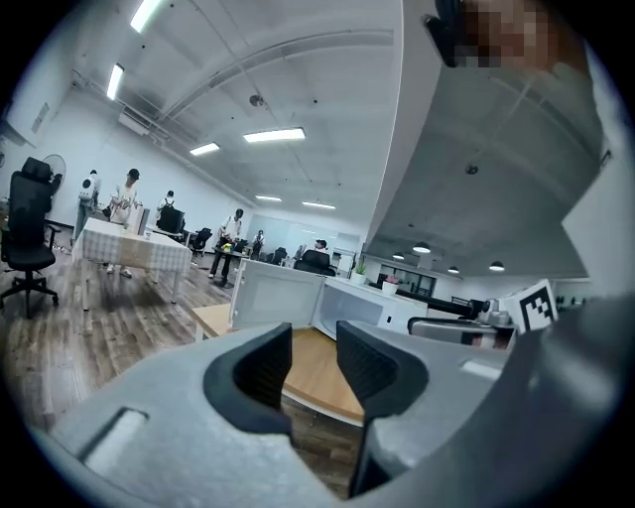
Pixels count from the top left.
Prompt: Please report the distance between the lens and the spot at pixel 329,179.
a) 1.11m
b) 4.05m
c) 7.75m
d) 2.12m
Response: b

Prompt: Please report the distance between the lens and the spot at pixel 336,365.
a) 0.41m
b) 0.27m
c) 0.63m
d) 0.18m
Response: a

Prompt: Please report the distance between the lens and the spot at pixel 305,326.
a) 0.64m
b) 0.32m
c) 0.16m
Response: a

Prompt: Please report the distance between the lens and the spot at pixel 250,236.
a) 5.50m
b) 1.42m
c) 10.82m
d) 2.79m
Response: a

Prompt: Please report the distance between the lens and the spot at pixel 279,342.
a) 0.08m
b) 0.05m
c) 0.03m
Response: a

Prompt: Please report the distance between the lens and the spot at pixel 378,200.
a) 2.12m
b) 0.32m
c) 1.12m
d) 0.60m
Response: a

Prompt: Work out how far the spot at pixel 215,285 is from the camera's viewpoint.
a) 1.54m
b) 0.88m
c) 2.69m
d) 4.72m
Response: c

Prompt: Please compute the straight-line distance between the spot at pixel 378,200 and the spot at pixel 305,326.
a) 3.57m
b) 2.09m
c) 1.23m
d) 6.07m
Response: b

